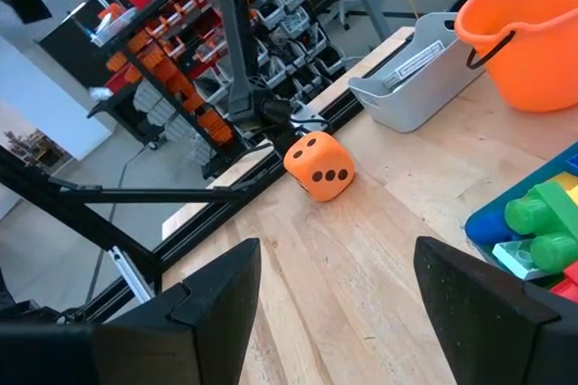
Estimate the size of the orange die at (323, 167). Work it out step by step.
Real span ≈ 10.2 cm
Edges: (299, 140), (343, 189)
Span in the image = √((343 - 299)² + (189 - 140)²) = 66 px
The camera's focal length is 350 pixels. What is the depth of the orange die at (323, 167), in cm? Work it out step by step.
Distance = focal length × real span / span in the image = 350 × 10.2 / 66 = 54.1 cm
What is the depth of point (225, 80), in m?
2.148
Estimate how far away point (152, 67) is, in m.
2.359
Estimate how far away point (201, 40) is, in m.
2.095
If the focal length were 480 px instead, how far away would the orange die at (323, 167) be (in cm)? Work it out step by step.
Distance = focal length × real span / span in the image = 480 × 10.2 / 66 = 74.2 cm
